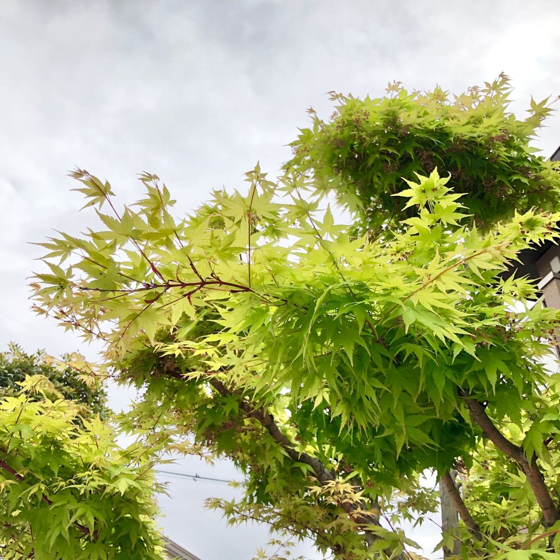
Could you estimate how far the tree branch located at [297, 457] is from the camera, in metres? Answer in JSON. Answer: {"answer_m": 1.99}
